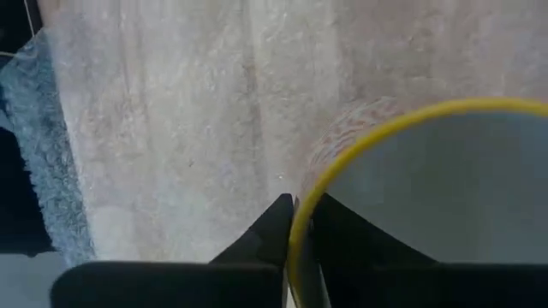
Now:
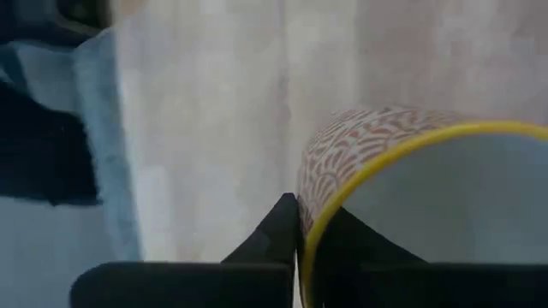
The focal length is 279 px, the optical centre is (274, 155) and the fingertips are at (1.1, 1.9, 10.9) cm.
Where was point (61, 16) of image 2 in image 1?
out of view
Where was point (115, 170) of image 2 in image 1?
[65, 212]
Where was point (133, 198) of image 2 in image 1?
[89, 239]
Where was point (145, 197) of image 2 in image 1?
[103, 239]
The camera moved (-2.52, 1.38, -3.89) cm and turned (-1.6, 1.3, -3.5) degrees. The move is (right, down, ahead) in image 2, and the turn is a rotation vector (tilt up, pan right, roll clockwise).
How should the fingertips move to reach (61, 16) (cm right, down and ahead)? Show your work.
In image 1: out of view, so can't triangulate
Depth by eye ≈ 17.3 cm
Right of the camera ≈ -13.4 cm
Down from the camera ≈ -8.7 cm
Offset = (right, down, depth) - fingertips = (-13.4, -8.7, 17.3) - (1.1, 1.9, 10.9) = (-14.5, -10.6, 6.4) cm
Between the fingers? no
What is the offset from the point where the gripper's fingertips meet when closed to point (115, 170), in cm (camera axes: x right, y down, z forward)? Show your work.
In image 1: (65, 212)
Lens distortion: small
With the camera's turn undone = (65, 212) rotated by (1.6, -1.3, 3.5) degrees = (53, 192)
Parallax in x = 53 - 115 = -62 px
Pixels from centre = 53 - 274 = -221 px
Depth = (focal length × move right - pixels from centre × move ahead) / parallax = (279 × (-2.52) - (-221) × (-3.89)) / (-62) = (-703.08 - 859.69) / (-62) = -1562.77 / (-62) = 25.2 cm
Right of the camera = (x - centre x) × depth / focal length = (115 - 274) × 25.2 / 279 = -14.4 cm
Down from the camera = (y - centre y) × depth / focal length = (170 - 155) × 25.2 / 279 = 1.4 cm
Offset = (right, down, depth) - fingertips = (-14.4, 1.4, 25.2) - (1.1, 1.9, 10.9) = (-15.5, -0.5, 14.3) cm
Between the fingers? no
